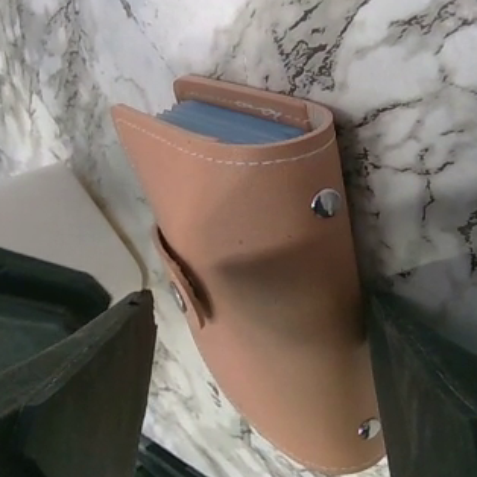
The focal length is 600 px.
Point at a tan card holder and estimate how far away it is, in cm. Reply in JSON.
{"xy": [254, 240], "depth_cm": 13.2}
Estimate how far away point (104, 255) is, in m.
0.298
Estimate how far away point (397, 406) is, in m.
0.111
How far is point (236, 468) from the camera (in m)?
0.354
